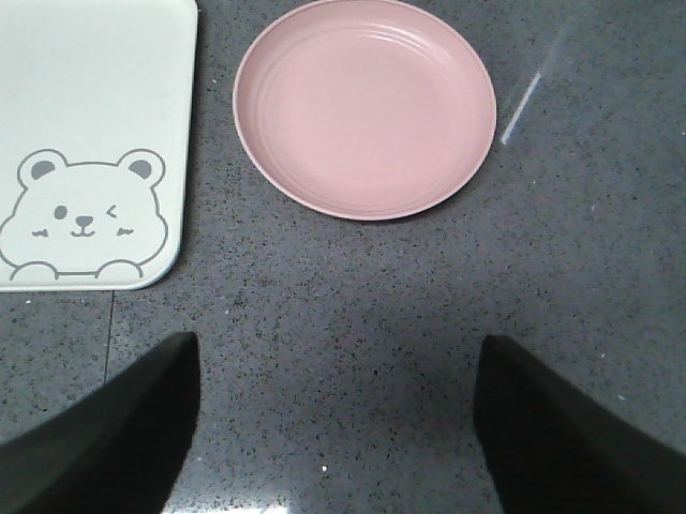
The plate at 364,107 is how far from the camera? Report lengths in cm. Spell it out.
forty-two centimetres
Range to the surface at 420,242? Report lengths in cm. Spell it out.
thirty-nine centimetres
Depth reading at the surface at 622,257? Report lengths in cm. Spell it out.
thirty-nine centimetres
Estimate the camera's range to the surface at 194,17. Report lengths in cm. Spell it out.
forty-four centimetres
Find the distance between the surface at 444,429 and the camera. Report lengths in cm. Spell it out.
thirty-five centimetres
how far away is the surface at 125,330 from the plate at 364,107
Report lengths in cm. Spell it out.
twenty-four centimetres
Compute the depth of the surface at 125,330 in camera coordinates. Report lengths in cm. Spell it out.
thirty-six centimetres
